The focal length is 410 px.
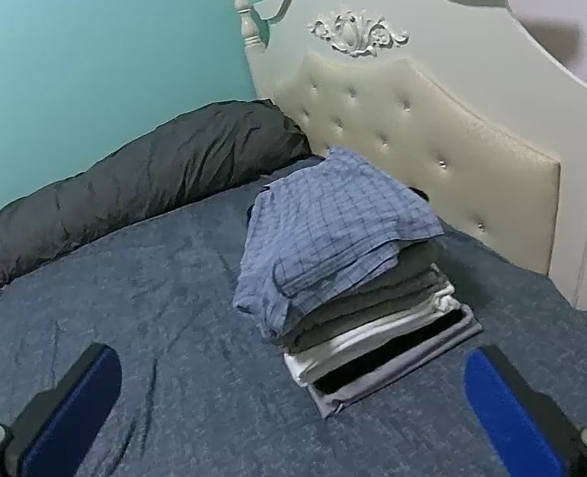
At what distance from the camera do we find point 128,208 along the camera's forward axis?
1158mm

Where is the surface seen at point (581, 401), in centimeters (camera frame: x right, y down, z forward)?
(36.7, 20.9, 40.7)

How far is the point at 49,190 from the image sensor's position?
4.007 feet

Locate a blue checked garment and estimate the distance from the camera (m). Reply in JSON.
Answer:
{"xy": [335, 227], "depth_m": 0.491}

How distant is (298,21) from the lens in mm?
1022

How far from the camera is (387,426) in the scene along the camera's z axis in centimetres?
48.9

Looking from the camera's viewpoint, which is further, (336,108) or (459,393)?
(336,108)

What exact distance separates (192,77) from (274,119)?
434mm

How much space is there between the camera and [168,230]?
3.661 ft

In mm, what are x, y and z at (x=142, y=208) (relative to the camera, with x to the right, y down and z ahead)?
(-446, -87, 1170)

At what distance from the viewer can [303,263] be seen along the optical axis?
0.475 meters

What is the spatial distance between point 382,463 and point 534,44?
585 millimetres

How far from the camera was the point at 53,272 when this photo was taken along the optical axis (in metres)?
1.052

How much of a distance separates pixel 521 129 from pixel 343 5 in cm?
49.6

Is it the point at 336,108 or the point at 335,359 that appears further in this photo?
the point at 336,108

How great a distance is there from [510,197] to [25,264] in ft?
4.108

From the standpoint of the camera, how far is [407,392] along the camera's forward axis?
52.4cm

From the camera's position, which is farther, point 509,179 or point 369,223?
point 509,179
